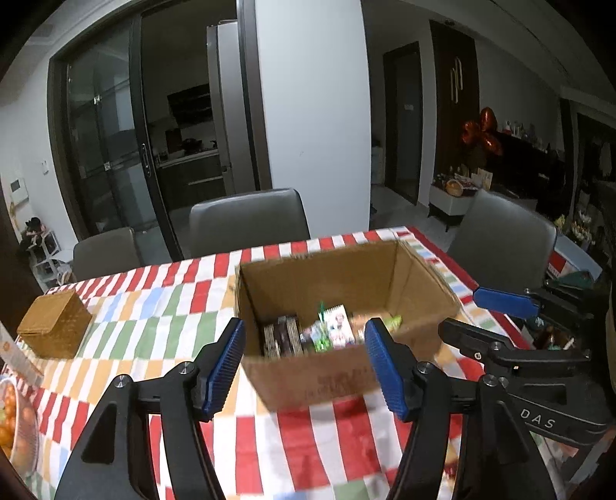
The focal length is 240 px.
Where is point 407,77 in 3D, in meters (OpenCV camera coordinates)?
(1.315, -2.368, 2.125)

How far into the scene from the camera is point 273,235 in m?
0.73

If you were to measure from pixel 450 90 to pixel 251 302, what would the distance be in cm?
270.6

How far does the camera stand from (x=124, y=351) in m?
0.35

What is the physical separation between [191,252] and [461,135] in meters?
2.74

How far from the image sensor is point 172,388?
62mm

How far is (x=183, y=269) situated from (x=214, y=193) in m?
2.92

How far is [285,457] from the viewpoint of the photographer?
21.9 centimetres

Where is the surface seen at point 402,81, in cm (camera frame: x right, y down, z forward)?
(130.8, -241.9, 228.0)

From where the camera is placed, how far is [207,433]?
0.24 meters

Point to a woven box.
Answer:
(53, 324)

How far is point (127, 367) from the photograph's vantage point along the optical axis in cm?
31.9

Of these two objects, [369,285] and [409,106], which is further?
[409,106]

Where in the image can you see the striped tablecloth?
(161, 315)

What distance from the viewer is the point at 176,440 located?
0.140 feet

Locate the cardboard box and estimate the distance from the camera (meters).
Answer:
(346, 269), 0.336 meters

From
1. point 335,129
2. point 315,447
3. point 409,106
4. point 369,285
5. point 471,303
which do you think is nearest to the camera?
point 315,447

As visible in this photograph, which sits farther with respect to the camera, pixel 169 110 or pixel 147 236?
pixel 169 110

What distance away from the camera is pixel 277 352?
12.27 inches

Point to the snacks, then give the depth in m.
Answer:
[319, 332], 0.344 m

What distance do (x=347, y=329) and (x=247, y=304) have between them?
0.15 meters
